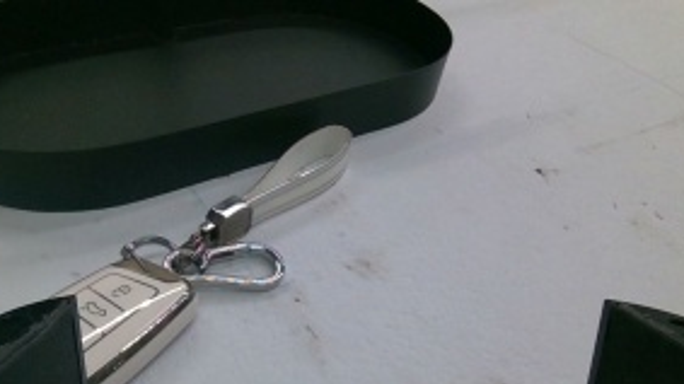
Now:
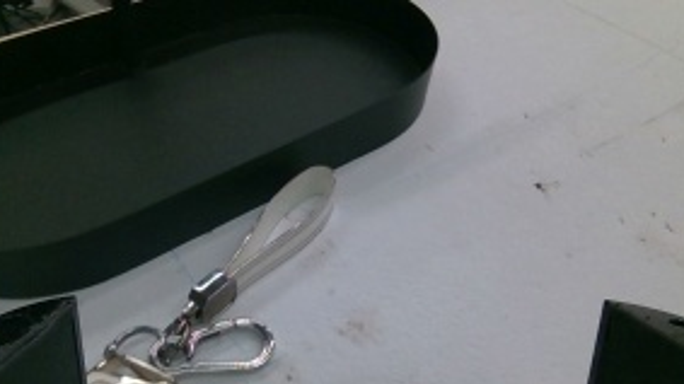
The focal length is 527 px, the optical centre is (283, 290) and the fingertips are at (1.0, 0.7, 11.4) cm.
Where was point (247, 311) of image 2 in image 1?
[259, 240]
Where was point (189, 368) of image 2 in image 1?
[201, 278]
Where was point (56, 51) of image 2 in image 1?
[93, 15]
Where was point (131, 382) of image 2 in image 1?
[146, 279]
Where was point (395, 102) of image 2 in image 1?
[409, 81]
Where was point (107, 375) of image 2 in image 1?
[124, 270]
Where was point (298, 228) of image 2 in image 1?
[313, 173]
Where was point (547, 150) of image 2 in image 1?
[547, 144]
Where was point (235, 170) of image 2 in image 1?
[258, 114]
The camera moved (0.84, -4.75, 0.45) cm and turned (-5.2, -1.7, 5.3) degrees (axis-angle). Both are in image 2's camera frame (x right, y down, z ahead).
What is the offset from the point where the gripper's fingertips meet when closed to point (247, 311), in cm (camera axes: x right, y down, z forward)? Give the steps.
Match in image 1: (259, 240)
Lens distortion: small
With the camera's turn undone = (259, 240) rotated by (5.2, 1.7, -5.3) degrees = (268, 193)
Disparity in y = 193 - 311 = -118 px
Pixels from centre = 193 - 290 = -97 px
Depth = (focal length * move down - pixels from centre * move ahead) / disparity = (527 * (-4.75) - (-97) * 0.45) / (-118) = (-2503.25 - (-43.65)) / (-118) = -2459.6 / (-118) = 20.8 cm
Right of the camera = (x - centre x) * depth / focal length = (247 - 283) * 20.8 / 527 = -1.4 cm
Down from the camera = (y - centre y) * depth / focal length = (311 - 290) * 20.8 / 527 = 0.8 cm
From the fingertips = (right, down, depth) - fingertips = (-1.4, 0.8, 20.8) - (1.0, 0.7, 11.4) = (-2.4, 0.1, 9.4) cm
Would closing now pinch that exact spot? no
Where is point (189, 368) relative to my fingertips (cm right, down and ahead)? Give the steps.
Match in image 1: (201, 278)
Lens distortion: small
With the camera's turn undone = (201, 278) rotated by (5.2, 1.7, -5.3) degrees = (214, 237)
Disparity in y = 237 - 368 = -131 px
Pixels from centre = 237 - 290 = -53 px
Depth = (focal length * move down - pixels from centre * move ahead) / disparity = (527 * (-4.75) - (-53) * 0.45) / (-131) = (-2503.25 - (-23.85)) / (-131) = -2479.4 / (-131) = 18.9 cm
Right of the camera = (x - centre x) * depth / focal length = (189 - 283) * 18.9 / 527 = -3.4 cm
Down from the camera = (y - centre y) * depth / focal length = (368 - 290) * 18.9 / 527 = 2.8 cm
From the fingertips = (right, down, depth) - fingertips = (-3.4, 2.8, 18.9) - (1.0, 0.7, 11.4) = (-4.4, 2.1, 7.5) cm
Would closing now pinch that exact spot? no
